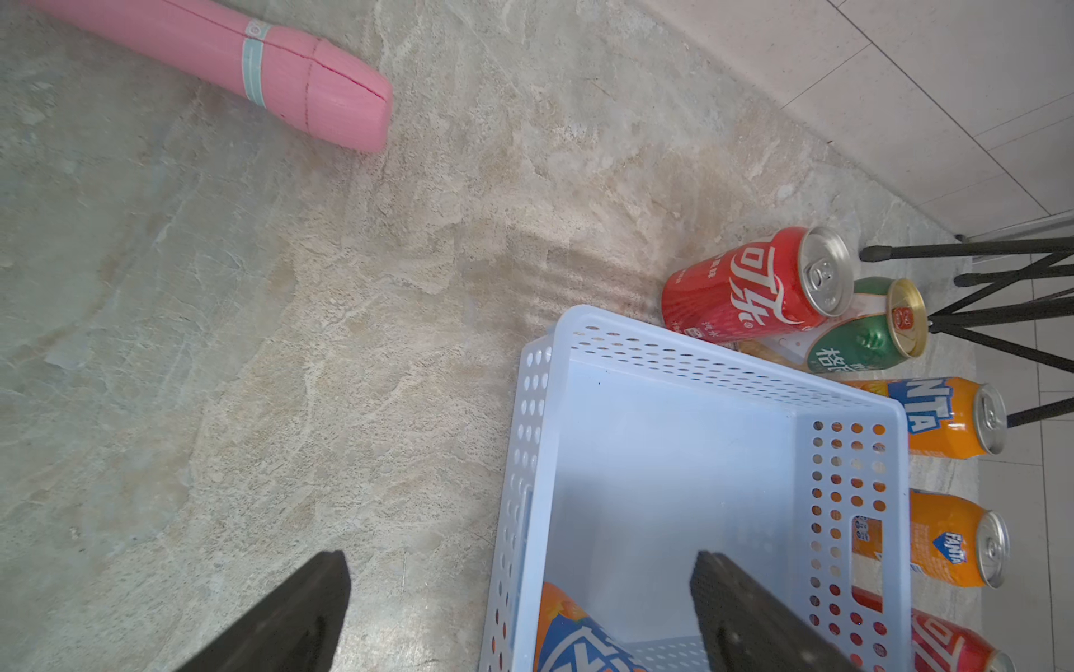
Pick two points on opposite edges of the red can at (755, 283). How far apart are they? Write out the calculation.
Physical size ≈ 5.8 cm
Edges: (746, 245), (768, 335)
Apparent size = sqrt((768 - 746)^2 + (335 - 245)^2) = 93 px
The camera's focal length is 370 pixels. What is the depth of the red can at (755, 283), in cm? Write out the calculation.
Distance from the camera = focal length * physical size / apparent size = 370 * 5.8 / 93 = 23.1 cm
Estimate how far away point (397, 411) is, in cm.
23.0
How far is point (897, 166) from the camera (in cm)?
48.4
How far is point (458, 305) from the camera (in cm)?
25.1
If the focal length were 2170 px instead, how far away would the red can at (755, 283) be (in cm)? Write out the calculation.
Distance from the camera = focal length * physical size / apparent size = 2170 * 5.8 / 93 = 135.3 cm
